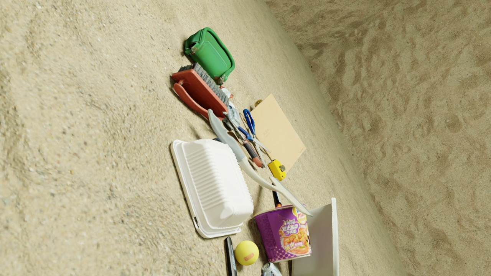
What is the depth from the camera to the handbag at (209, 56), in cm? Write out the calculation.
Opposite edges: (191, 35), (231, 72)
Physical span across the line of sight ≈ 13.5 cm
Span in pixels = √((231 − 191)² + (72 − 35)²) = 54 px
Focal length ≈ 350 px
Distance = focal length × physical span ÷ span in pixels = 350 × 13.5 ÷ 54 = 87.5 cm
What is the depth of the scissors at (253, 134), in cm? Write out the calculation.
Opposite edges: (244, 109), (263, 168)
Physical span across the line of sight ≈ 16.5 cm
Span in pixels = √((263 − 244)² + (168 − 109)²) = 62 px
Distance = focal length × physical span ÷ span in pixels = 350 × 16.5 ÷ 62 = 93.1 cm
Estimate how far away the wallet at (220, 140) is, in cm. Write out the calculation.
Opposite edges: (213, 138), (243, 169)
Physical span across the line of sight ≈ 9.2 cm
Span in pixels = √((243 − 213)² + (169 − 138)²) = 43 px
Distance = focal length × physical span ÷ span in pixels = 350 × 9.2 ÷ 43 = 74.9 cm
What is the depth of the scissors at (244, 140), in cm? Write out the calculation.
Opposite edges: (223, 112), (262, 167)
Physical span across the line of sight ≈ 15.1 cm
Span in pixels = √((262 − 223)² + (167 − 112)²) = 67 px
Distance = focal length × physical span ÷ span in pixels = 350 × 15.1 ÷ 67 = 78.9 cm
